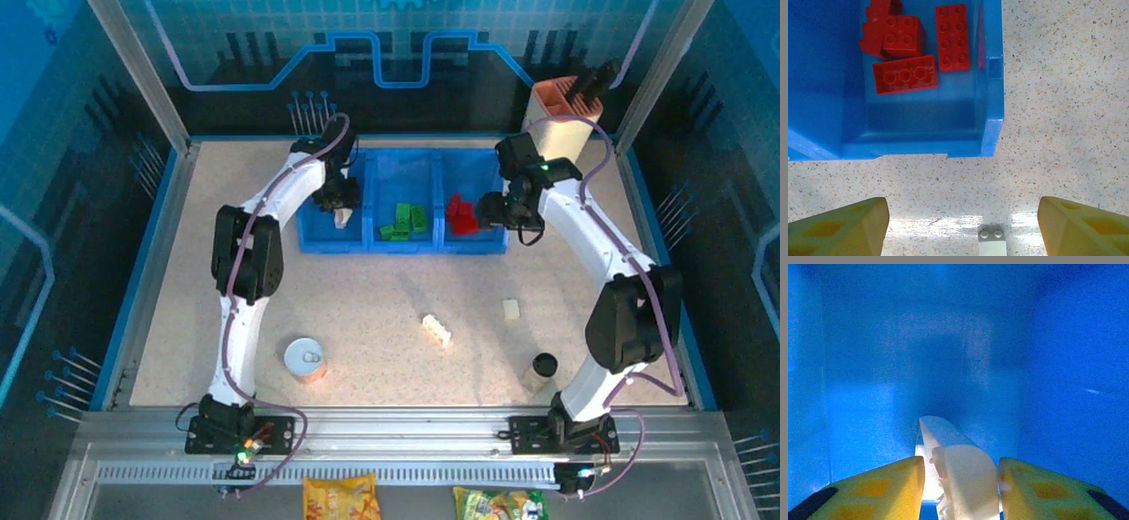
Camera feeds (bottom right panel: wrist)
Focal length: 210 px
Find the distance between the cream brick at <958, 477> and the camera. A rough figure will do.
8 centimeters
